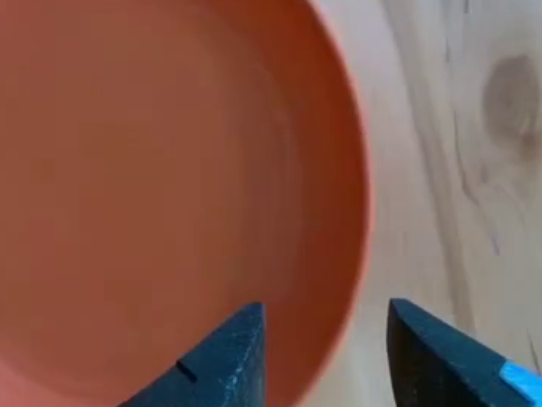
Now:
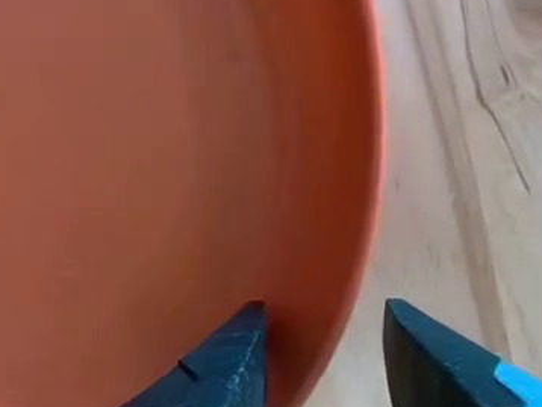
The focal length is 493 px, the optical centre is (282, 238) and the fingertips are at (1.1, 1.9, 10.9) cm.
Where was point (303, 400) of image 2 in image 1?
[311, 388]
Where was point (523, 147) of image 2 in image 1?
[494, 222]
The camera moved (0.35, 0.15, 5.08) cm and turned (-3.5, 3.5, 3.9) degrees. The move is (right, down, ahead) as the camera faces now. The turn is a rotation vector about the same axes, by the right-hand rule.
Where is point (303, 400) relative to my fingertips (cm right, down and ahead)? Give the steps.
Same point in image 1: (311, 388)
Lens distortion: small
Corrected for the turn = (311, 388) rotated by (3.5, -3.5, -3.9) degrees = (290, 354)
Parallax in y = 354 - 400 = -46 px
Pixels from centre = 354 - 238 = 116 px
Depth = (focal length · move down - pixels from centre · move ahead) / parallax = (493 · 0.15 - 116 · 5.08) / (-46) = (73.95 - 589.28) / (-46) = -515.33 / (-46) = 11.2 cm
Right of the camera = (x - centre x) · depth / focal length = (303 - 282) · 11.2 / 493 = 0.5 cm
Down from the camera = (y - centre y) · depth / focal length = (400 - 238) · 11.2 / 493 = 3.7 cm
Offset = (right, down, depth) - fingertips = (0.5, 3.7, 11.2) - (1.1, 1.9, 10.9) = (-0.6, 1.8, 0.3) cm
Would closing now pinch that exact spot? no
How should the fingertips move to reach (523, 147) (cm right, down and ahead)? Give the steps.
Same point in image 1: (494, 222)
Lens distortion: small
Corrected for the turn = (494, 222) rotated by (3.5, -3.5, -3.9) degrees = (458, 179)
Parallax in x = 458 - 523 = -65 px
Pixels from centre = 458 - 282 = 176 px
Depth = (focal length · move right - pixels from centre · move ahead) / parallax = (493 · 0.35 - 176 · 5.08) / (-65) = (172.55 - 894.08) / (-65) = -721.53 / (-65) = 11.1 cm
Right of the camera = (x - centre x) · depth / focal length = (523 - 282) · 11.1 / 493 = 5.4 cm
Down from the camera = (y - centre y) · depth / focal length = (147 - 238) · 11.1 / 493 = -2.0 cm
Offset = (right, down, depth) - fingertips = (5.4, -2.0, 11.1) - (1.1, 1.9, 10.9) = (4.3, -3.9, 0.2) cm
Would closing now pinch that exact spot? no
